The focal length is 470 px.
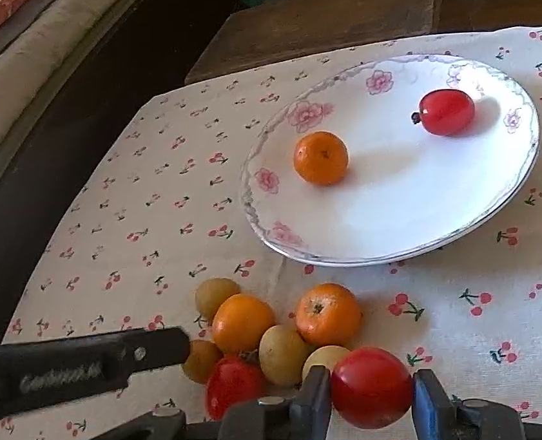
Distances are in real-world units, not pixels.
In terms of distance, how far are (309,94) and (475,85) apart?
0.121 meters

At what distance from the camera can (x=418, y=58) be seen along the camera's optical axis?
0.326 m

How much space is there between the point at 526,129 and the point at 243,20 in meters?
0.438

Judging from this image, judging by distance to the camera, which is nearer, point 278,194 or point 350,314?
point 350,314

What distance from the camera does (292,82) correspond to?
0.436 meters

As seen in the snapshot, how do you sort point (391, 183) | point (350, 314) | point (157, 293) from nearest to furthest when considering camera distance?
point (350, 314) → point (391, 183) → point (157, 293)

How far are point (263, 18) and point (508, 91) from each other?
37.3 centimetres

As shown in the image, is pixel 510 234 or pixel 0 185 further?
pixel 0 185

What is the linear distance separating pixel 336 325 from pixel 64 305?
24.2cm

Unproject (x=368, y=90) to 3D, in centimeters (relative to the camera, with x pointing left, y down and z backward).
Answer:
(-7.0, -9.8, -34.6)

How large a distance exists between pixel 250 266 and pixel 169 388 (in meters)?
0.092

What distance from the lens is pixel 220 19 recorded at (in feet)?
2.573

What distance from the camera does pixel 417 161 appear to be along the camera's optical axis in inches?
11.69

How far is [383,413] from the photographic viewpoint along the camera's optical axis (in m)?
0.124

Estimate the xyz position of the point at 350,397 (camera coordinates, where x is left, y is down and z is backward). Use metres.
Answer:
(-0.021, 0.050, -0.127)

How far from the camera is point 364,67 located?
1.131ft

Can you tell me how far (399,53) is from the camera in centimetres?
38.7

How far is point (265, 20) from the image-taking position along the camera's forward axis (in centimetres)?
55.1

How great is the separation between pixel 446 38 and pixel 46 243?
42.8cm

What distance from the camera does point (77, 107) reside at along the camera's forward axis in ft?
1.706

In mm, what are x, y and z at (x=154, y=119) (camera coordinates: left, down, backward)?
(129, -110, -509)

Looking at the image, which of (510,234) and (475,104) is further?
(475,104)

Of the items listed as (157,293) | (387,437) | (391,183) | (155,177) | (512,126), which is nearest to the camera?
(387,437)
